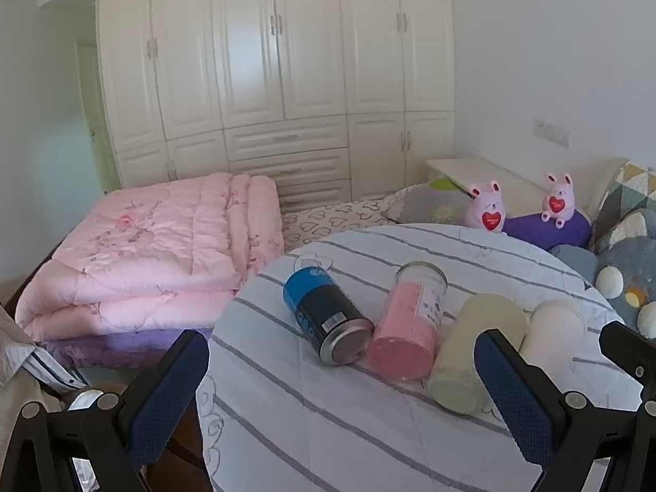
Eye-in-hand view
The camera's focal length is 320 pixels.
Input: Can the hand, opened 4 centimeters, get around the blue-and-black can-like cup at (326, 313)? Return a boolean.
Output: false
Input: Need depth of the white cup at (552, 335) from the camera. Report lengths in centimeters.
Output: Somewhere near 25.6 centimeters.
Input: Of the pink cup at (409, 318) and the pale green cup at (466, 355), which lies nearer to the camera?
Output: Should be the pale green cup.
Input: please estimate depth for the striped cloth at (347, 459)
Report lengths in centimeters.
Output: 22.4 centimeters or so.
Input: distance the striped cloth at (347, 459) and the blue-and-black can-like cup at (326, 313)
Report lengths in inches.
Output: I'd say 5.8 inches.
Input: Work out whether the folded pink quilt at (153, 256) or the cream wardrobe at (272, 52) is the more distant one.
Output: Farther: the cream wardrobe
